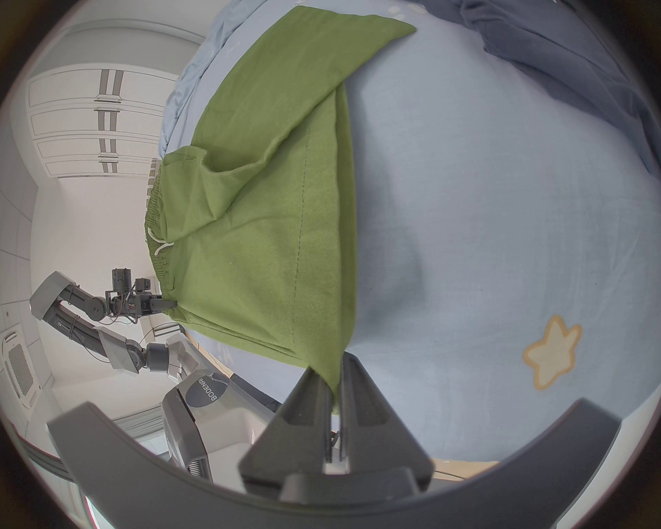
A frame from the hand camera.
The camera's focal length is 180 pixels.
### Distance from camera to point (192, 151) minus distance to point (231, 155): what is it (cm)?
3.6 cm.

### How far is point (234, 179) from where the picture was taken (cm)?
11.5 cm.

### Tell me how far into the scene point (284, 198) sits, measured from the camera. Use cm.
10.7 cm.

